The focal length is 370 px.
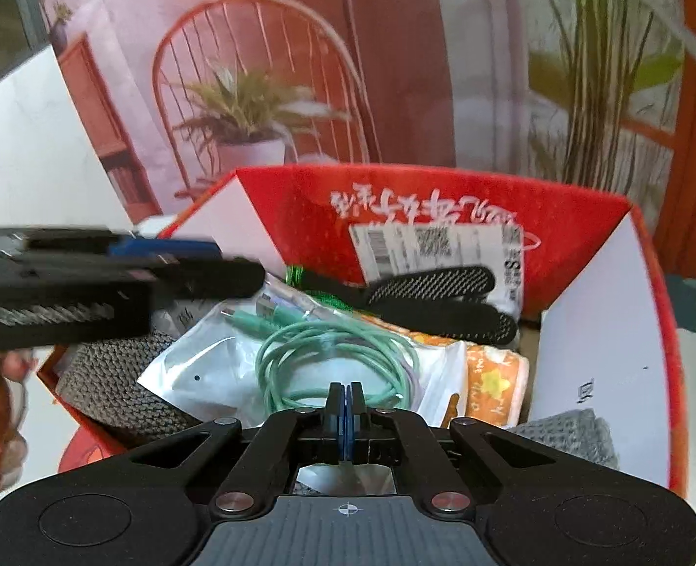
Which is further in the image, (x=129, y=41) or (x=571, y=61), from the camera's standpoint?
(x=129, y=41)

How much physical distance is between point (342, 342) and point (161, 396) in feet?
0.321

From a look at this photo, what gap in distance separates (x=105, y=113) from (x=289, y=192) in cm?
66.7

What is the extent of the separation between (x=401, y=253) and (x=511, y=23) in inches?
11.43

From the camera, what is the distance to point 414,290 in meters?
0.258

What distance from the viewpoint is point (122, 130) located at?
2.099 ft

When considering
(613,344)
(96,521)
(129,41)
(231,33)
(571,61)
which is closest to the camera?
(96,521)

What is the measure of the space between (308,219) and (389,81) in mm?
241

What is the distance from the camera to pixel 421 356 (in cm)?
19.9

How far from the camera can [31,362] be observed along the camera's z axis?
1.174 feet

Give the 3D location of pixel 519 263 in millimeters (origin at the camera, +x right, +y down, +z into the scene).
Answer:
(117, -15, 232)

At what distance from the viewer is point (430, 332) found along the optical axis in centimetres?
24.3

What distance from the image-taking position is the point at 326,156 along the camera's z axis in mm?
525

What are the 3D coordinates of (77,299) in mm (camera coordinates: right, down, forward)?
(-71, 3, 78)

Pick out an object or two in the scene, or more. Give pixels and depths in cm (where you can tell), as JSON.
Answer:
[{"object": "yellow patterned cloth", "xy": [493, 381], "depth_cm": 18.7}, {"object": "red box", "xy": [301, 210], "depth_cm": 29.0}, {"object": "grey knit", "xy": [571, 431]}]

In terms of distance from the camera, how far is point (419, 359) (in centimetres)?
19.7

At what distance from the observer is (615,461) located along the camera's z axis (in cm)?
10.1

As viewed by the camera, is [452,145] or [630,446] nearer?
[630,446]
